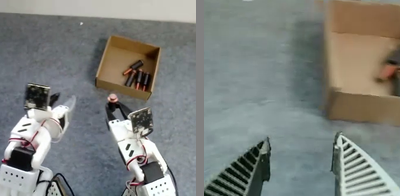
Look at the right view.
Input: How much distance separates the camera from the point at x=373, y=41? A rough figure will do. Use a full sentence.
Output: The point at x=373, y=41 lies at roughly 15 inches from the camera.
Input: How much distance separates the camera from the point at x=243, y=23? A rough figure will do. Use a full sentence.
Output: The point at x=243, y=23 lies at roughly 15 inches from the camera.
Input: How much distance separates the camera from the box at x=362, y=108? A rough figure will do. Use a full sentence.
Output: The box at x=362, y=108 lies at roughly 10 inches from the camera.
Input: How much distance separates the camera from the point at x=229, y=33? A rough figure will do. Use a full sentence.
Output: The point at x=229, y=33 lies at roughly 15 inches from the camera.
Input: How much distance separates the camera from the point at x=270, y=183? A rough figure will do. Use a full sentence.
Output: The point at x=270, y=183 lies at roughly 9 inches from the camera.
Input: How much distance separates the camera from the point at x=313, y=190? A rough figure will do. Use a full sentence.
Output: The point at x=313, y=190 lies at roughly 10 inches from the camera.
